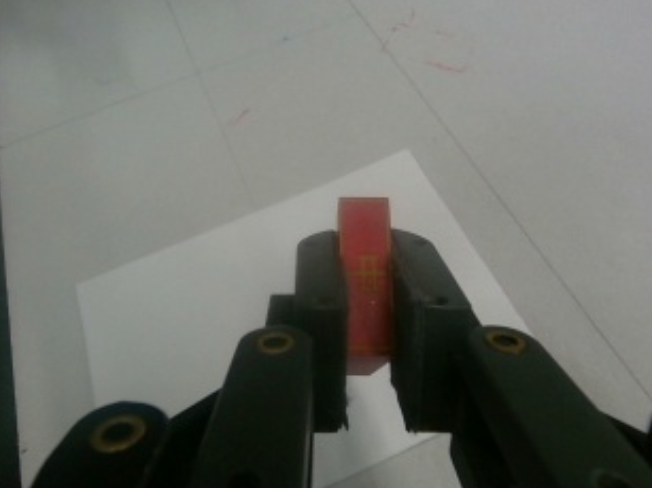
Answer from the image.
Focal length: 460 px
- the small red block seen at column 366, row 266 camera depth: 95 mm.
- distance from camera to the point at column 47, row 414: 162 mm.
- the point at column 593, row 266 z distance from camera: 170 mm.
- the point at column 621, row 58–the small red block seen at column 366, row 266 distance: 199 mm.
- estimated depth of the point at column 621, row 58: 216 mm.
